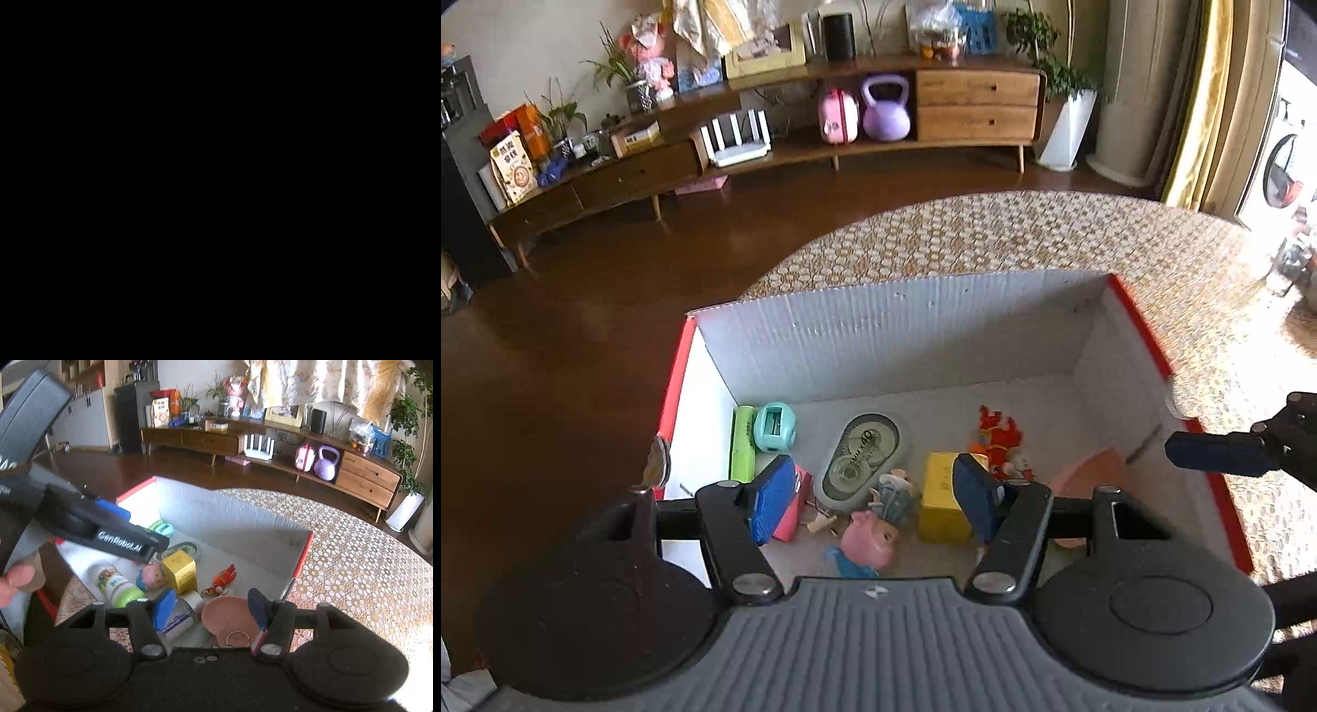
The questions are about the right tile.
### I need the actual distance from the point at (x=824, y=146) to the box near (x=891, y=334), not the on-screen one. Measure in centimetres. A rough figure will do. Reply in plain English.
The distance of the point at (x=824, y=146) from the box near (x=891, y=334) is about 145 centimetres.

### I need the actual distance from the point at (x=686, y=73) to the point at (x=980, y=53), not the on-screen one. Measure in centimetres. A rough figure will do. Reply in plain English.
The distance of the point at (x=686, y=73) from the point at (x=980, y=53) is about 125 centimetres.

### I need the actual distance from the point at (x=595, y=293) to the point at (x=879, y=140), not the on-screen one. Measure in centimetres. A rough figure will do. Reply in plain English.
The distance of the point at (x=595, y=293) from the point at (x=879, y=140) is about 123 centimetres.

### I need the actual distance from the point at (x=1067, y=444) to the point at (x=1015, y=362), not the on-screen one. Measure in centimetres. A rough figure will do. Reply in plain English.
The distance of the point at (x=1067, y=444) from the point at (x=1015, y=362) is about 7 centimetres.

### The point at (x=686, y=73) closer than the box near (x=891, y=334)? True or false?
False

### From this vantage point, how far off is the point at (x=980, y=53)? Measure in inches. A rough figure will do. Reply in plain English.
From the lens, the point at (x=980, y=53) is about 54 inches away.

